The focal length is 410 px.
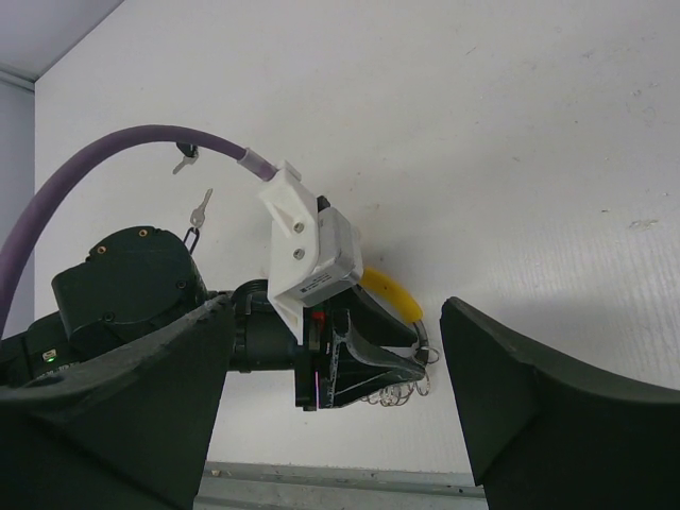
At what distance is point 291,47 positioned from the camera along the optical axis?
0.46 meters

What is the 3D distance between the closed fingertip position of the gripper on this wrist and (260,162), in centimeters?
10.1

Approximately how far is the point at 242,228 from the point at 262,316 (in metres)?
0.23

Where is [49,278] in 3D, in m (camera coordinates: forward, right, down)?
(0.716, -0.511, 0.037)

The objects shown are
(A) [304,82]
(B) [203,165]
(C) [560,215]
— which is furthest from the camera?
(B) [203,165]

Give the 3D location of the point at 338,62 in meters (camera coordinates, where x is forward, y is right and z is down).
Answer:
(0.427, -0.003, -0.203)

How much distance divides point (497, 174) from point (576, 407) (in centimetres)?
29.5

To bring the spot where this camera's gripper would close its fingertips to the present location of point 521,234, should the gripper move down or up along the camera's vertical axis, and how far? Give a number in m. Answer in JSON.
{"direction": "up", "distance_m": 0.036}

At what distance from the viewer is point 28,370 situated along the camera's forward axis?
0.23 metres

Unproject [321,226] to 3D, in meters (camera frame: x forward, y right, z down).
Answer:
(0.218, -0.011, -0.016)

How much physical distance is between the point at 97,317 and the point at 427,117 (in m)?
0.30

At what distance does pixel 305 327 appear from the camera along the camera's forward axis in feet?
0.79

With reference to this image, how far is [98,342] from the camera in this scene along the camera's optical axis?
0.673ft

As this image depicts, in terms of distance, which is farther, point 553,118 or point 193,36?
point 193,36

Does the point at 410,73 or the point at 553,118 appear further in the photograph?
the point at 410,73

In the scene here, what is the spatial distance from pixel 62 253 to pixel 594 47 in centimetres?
79.0

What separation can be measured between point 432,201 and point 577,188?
0.11 m

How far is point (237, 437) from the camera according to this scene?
0.45 metres

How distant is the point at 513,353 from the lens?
9.4 centimetres

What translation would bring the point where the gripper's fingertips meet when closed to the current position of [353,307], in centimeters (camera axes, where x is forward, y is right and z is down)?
(15.1, 1.0, 1.8)

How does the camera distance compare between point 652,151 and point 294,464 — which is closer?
point 652,151

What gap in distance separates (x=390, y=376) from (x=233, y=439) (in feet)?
0.78

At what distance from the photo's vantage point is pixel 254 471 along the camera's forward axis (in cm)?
43.9

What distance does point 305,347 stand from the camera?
250 mm

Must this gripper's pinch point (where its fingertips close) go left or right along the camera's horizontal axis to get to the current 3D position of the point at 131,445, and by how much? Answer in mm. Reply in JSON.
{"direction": "left", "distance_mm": 38}

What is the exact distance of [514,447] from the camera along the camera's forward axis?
0.09 meters

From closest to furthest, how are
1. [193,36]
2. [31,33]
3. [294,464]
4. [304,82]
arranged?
[294,464]
[304,82]
[193,36]
[31,33]
